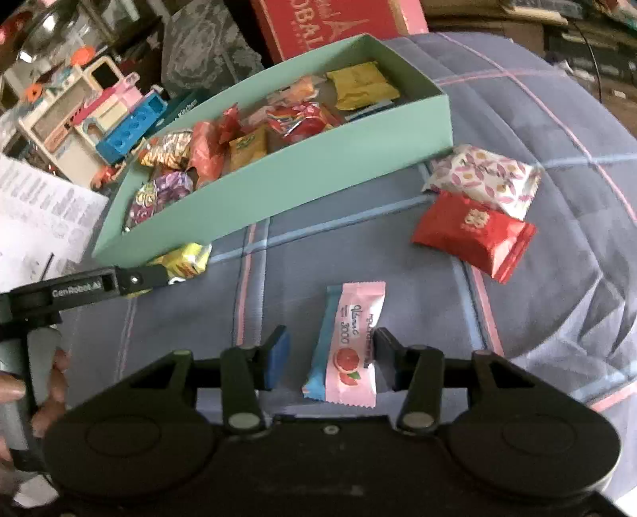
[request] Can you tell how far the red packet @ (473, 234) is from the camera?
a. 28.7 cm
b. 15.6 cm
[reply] b. 15.6 cm
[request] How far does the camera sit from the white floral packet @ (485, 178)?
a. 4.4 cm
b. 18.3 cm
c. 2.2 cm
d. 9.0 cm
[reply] b. 18.3 cm
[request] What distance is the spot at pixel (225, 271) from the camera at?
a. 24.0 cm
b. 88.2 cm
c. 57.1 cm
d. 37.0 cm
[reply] a. 24.0 cm
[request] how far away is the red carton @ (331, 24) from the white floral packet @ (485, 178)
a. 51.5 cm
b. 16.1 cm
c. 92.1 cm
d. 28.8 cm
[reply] a. 51.5 cm
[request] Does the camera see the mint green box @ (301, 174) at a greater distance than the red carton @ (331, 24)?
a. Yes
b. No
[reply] b. No
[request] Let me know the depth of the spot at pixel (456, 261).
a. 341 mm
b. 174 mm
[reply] b. 174 mm
